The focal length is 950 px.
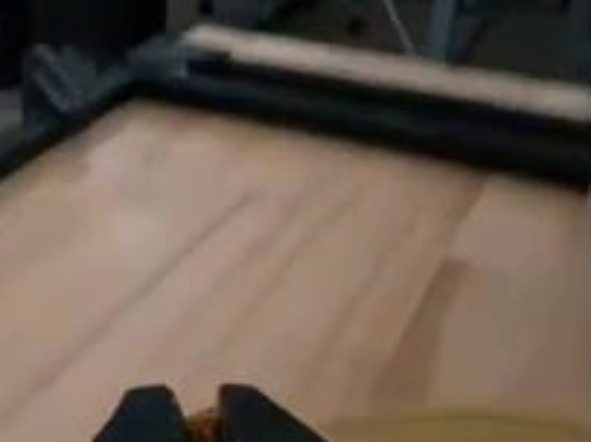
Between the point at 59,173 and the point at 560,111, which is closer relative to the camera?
the point at 59,173

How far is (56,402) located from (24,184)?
20.5 cm

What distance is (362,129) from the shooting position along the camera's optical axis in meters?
0.63

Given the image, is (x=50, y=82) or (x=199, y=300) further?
(x=50, y=82)

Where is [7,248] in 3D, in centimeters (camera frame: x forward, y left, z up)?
(46.9, 14.8, -1.4)

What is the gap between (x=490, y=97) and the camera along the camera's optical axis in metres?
0.68

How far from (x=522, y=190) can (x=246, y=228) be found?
173 mm

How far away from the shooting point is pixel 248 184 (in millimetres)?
558

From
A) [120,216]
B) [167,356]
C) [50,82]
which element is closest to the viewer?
[167,356]

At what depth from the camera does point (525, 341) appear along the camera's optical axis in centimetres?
43.8

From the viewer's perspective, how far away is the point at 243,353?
0.41 m

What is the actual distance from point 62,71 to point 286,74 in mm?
163

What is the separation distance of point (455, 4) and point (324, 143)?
245.7 centimetres

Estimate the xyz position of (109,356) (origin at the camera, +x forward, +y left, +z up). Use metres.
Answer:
(0.395, 0.080, -0.058)

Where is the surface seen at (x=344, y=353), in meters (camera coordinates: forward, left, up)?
(0.416, -0.020, -0.058)

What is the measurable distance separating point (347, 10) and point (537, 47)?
2.631ft

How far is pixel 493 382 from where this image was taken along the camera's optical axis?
1.339ft

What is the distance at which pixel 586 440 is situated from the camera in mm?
380

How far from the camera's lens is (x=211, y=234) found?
19.76 inches

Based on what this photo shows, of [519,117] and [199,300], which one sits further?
[519,117]

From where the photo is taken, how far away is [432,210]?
1.802 feet

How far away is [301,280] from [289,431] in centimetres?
37.5

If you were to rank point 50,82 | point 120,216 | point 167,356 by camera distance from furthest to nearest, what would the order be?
point 50,82 → point 120,216 → point 167,356
